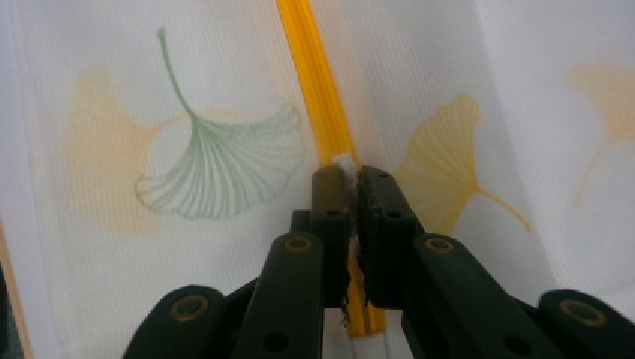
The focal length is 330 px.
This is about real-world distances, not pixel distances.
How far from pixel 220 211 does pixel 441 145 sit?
0.230 feet

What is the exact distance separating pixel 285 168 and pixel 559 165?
103mm

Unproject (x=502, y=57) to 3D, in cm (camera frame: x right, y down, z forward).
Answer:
(7.0, -4.6, 12.2)

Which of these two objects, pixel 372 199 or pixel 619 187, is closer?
pixel 372 199

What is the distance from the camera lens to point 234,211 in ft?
0.321

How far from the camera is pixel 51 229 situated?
3.69 inches

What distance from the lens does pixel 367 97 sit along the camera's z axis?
0.105 meters

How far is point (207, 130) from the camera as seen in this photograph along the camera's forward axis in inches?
3.80

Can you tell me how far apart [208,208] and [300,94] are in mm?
45

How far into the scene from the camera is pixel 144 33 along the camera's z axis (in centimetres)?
11.3

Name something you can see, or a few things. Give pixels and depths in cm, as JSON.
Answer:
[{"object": "zipper", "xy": [312, 68], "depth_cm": 10.3}]

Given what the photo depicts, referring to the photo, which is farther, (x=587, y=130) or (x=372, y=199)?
(x=587, y=130)

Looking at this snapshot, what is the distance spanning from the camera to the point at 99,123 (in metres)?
0.096

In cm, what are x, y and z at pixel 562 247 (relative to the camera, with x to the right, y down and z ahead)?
(9.2, 2.6, 12.1)

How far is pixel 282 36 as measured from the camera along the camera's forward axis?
102 millimetres

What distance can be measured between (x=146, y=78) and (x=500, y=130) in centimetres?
12.8

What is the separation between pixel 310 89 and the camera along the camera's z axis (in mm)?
103
